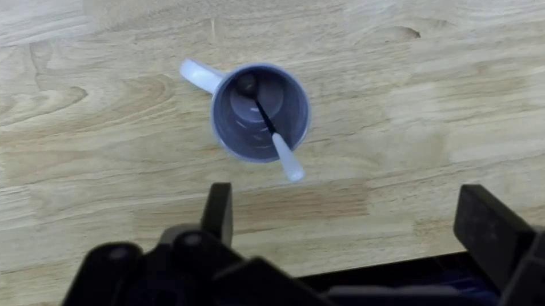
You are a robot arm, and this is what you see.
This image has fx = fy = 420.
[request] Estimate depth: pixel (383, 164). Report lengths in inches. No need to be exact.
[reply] Approximately 20in
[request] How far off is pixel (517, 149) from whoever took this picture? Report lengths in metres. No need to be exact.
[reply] Approximately 0.51m
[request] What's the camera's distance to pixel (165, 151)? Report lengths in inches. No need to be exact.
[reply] Approximately 19in
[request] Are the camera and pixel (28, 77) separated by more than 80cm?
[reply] No
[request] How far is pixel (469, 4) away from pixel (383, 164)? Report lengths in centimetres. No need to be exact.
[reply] Approximately 20cm
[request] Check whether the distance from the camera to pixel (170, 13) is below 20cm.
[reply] No
